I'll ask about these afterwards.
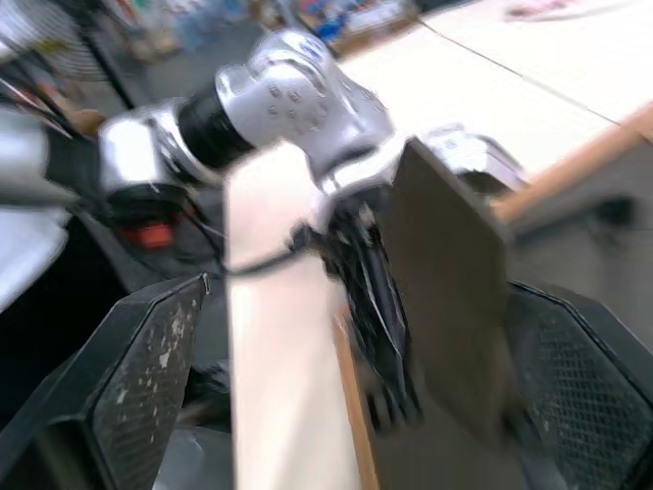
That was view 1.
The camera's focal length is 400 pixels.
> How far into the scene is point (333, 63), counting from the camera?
About 25.5cm
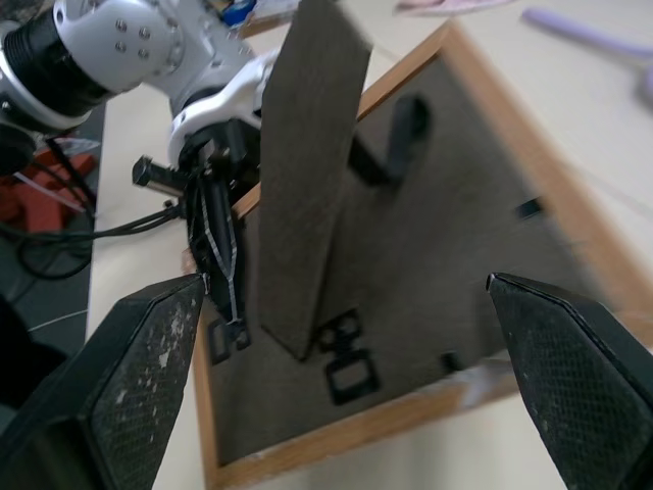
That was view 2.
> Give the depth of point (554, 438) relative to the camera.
About 7.4cm
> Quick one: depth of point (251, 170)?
About 20.5cm
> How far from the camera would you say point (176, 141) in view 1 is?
About 27.9cm
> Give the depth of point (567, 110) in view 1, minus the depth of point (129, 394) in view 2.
31.8cm
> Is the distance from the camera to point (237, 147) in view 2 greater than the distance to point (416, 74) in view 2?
Yes
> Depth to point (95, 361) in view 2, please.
About 6.1cm
